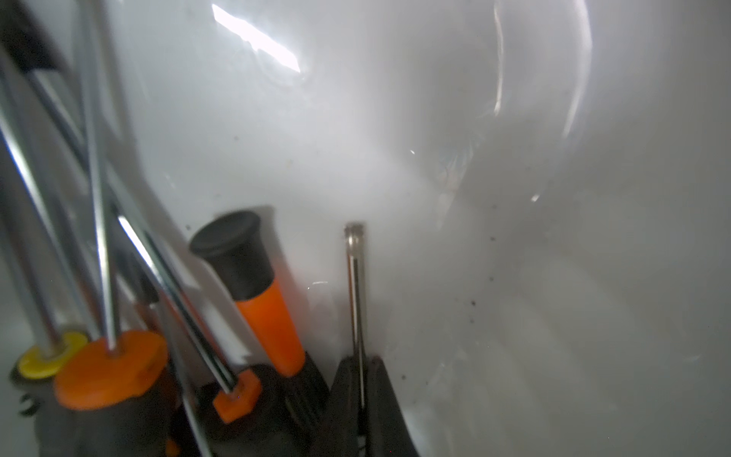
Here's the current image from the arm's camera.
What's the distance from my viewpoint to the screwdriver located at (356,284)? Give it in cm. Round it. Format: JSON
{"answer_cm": 8}
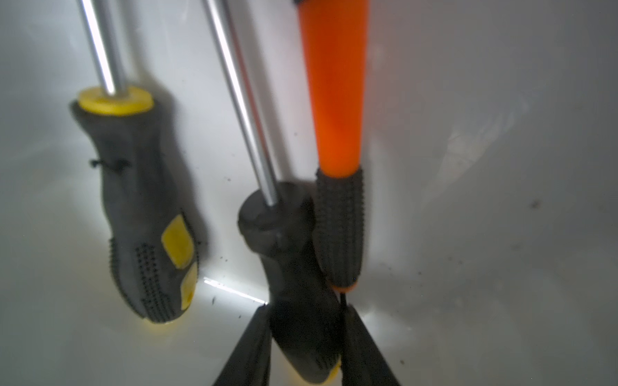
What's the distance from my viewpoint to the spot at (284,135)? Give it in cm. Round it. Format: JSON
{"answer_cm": 7}
